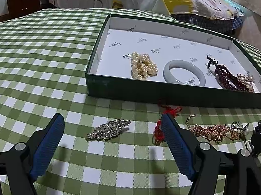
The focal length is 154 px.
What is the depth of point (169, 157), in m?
0.127
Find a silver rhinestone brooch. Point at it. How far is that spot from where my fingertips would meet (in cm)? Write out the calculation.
Where the fingertips would meet: at (113, 116), depth ≈ 13.1 cm
Silver rhinestone brooch: at (110, 129), depth ≈ 14.2 cm
Forward = object depth - fingertip depth = 14.2 - 13.1 = 1.1 cm
Right of the fingertips ≈ -0.3 cm
Down from the fingertips ≈ 1.6 cm
Distance = √(forward² + right² + down²) = √(1.1² + (-0.3)² + 1.6²) = 2.0 cm
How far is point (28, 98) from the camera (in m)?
0.169
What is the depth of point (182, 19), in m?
0.594
